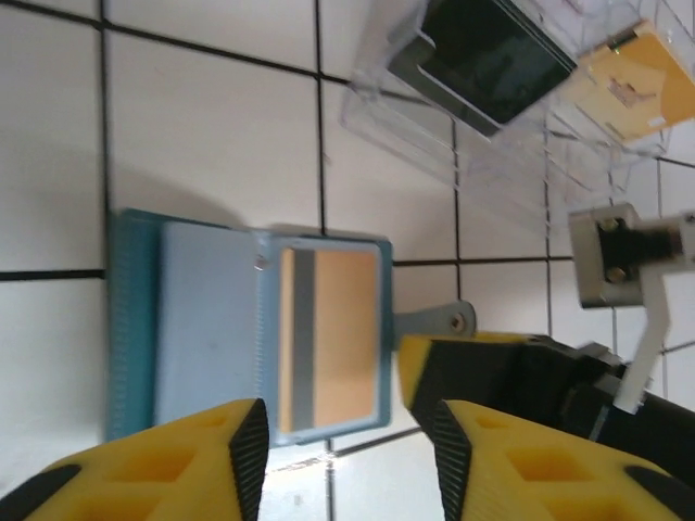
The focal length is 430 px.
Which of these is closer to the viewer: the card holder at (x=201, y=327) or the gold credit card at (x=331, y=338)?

card holder

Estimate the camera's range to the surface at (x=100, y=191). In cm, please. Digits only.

17.0

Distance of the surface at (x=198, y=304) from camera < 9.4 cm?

nope

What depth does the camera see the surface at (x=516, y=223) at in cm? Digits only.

31.1

